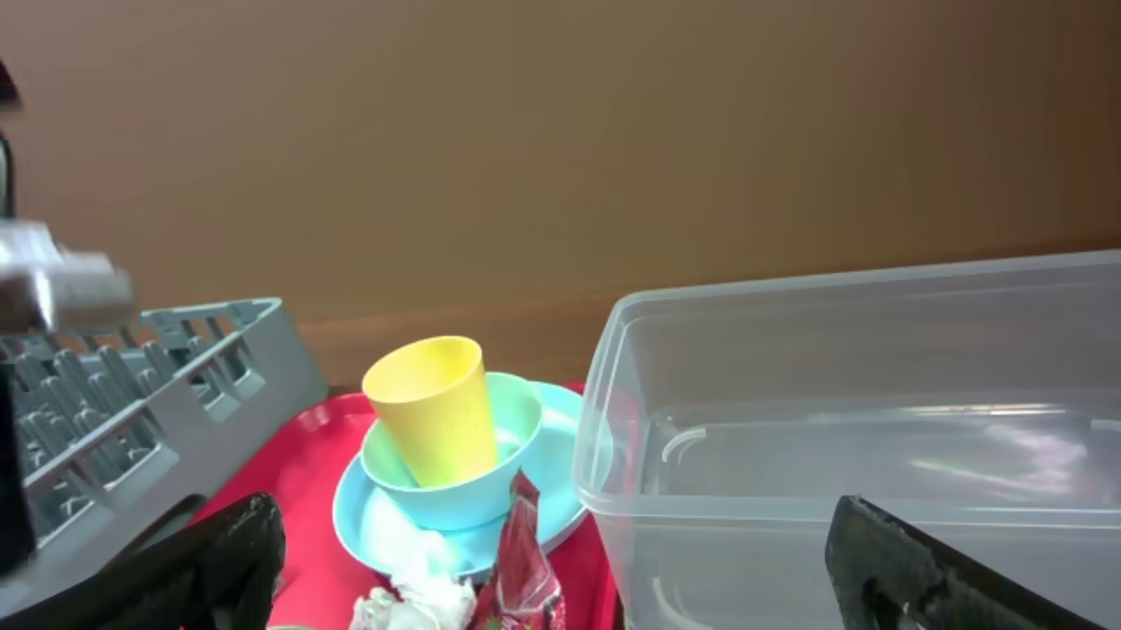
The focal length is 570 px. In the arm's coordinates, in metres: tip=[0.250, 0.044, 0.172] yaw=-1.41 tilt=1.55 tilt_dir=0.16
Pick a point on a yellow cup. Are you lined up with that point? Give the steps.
Yellow cup: at (445, 392)
Spot straight below the gripper: below the image
Error right in the image ≈ -0.081 m
Error up in the image ≈ 0.199 m
Image right, in the arm's axes = (cos(yaw), sin(yaw)) = (cos(-1.41), sin(-1.41)) = (0.160, -0.987)
Image up, in the arm's axes = (-sin(yaw), cos(yaw)) = (0.987, 0.160)
Move = error right × image right + error up × image up = -0.081 × (0.160, -0.987) + 0.199 × (0.987, 0.160) = (0.183, 0.112) m
New position = tip + move = (0.250, 0.044) + (0.183, 0.112) = (0.433, 0.156) m
Length of the move = √(0.183² + 0.112²) = 0.215 m
Lined up (within 0.02 m)? 0.215 ≥ 0.02, so no
